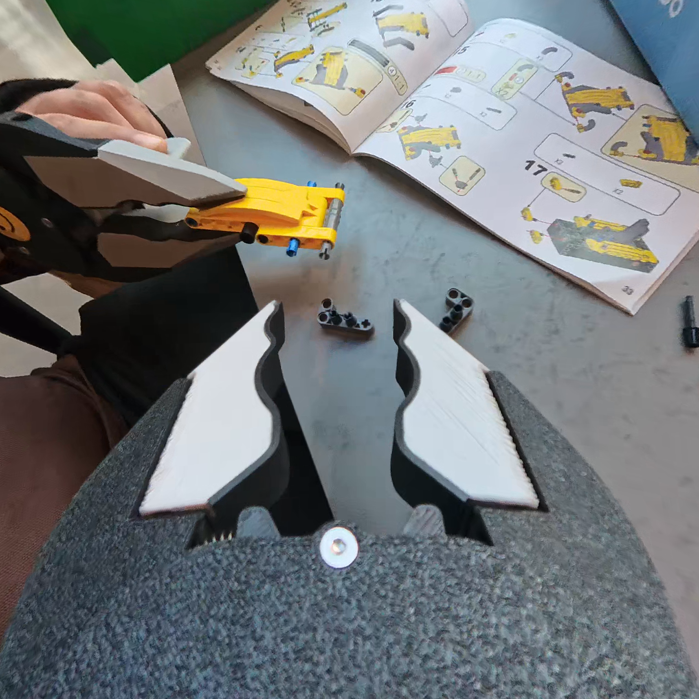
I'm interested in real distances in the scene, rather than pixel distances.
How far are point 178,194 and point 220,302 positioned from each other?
0.679 feet

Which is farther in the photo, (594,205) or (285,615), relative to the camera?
(594,205)

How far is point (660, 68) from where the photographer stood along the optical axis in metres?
0.178

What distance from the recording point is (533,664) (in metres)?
0.043

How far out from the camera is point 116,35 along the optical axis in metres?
0.254

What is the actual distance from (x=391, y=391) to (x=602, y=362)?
96 millimetres

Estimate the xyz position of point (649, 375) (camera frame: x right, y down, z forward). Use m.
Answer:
(0.130, 0.011, 0.147)

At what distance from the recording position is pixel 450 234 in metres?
0.185

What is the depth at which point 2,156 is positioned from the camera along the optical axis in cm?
14.6

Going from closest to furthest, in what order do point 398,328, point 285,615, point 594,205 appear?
1. point 285,615
2. point 398,328
3. point 594,205

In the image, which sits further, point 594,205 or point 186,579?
point 594,205

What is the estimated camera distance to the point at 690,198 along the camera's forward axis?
0.162m

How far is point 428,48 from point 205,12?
0.209 metres

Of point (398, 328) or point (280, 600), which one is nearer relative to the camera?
point (280, 600)

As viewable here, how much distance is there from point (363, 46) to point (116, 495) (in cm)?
27.3

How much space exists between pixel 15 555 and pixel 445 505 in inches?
10.15

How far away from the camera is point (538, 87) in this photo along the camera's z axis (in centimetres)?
18.9

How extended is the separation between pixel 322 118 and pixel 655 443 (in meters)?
0.246

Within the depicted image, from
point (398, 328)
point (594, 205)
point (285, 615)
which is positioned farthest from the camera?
point (594, 205)

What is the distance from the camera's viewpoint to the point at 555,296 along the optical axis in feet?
0.539

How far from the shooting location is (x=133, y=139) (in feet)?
0.524

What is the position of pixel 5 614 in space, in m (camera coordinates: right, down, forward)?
(-0.184, 0.140, 0.175)

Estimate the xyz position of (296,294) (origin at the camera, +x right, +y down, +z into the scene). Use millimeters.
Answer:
(-32, -34, 195)
